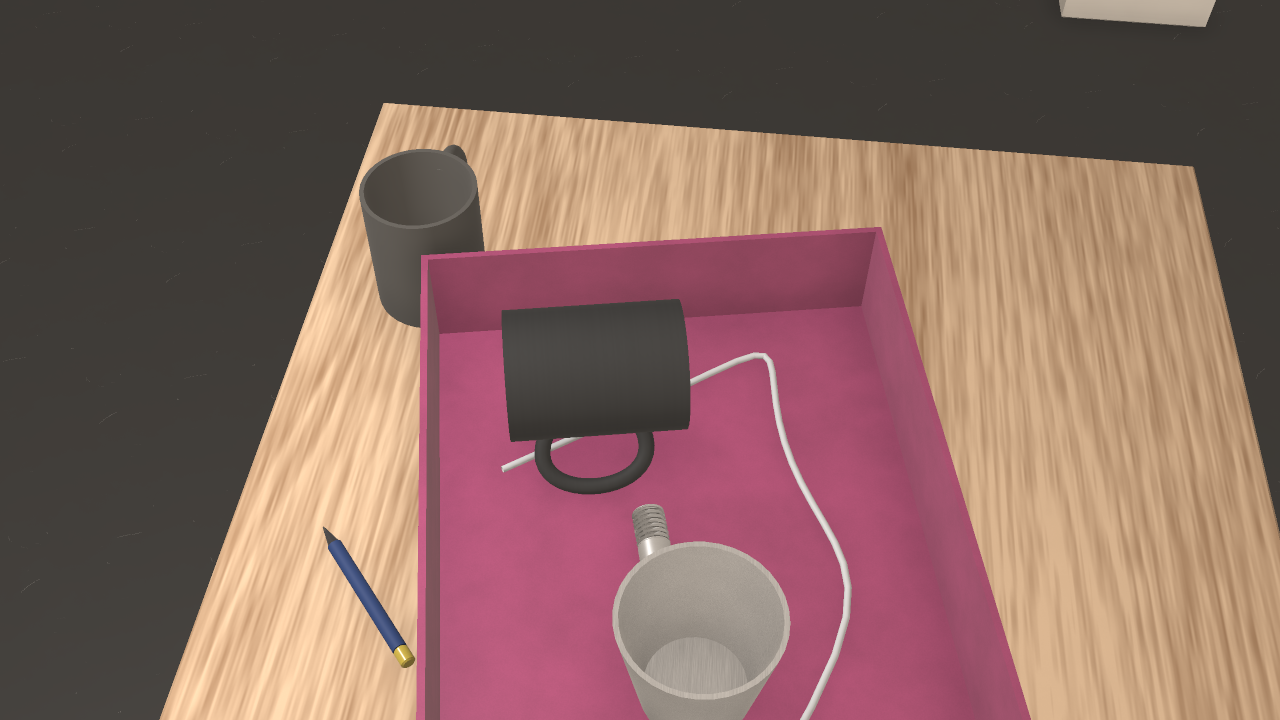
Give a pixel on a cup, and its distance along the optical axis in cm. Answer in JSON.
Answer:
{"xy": [700, 631], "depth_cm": 75.8}

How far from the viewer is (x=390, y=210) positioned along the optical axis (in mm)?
919

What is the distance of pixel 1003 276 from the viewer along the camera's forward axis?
3.140ft

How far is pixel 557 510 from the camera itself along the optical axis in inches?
32.33

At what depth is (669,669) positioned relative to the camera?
749mm

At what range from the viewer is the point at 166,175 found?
74.89 inches

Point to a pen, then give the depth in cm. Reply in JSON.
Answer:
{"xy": [369, 601], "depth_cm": 77.3}

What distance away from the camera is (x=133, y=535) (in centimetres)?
151.5

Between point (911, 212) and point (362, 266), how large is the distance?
0.404m

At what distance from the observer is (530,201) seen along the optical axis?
1.002 metres

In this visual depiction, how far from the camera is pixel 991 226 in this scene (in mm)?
990

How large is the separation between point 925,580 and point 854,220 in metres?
0.308

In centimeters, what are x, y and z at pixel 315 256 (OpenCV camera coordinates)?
(-43.5, -13.9, 180.2)

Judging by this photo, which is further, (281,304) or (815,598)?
(281,304)

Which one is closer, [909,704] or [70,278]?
[909,704]

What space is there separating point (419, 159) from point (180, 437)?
0.842m

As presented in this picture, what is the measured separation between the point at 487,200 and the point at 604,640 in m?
0.379

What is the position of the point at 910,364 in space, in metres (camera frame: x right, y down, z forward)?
(0.165, 0.003, 0.818)

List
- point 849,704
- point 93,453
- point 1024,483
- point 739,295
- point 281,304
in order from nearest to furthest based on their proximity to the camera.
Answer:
point 849,704
point 1024,483
point 739,295
point 93,453
point 281,304
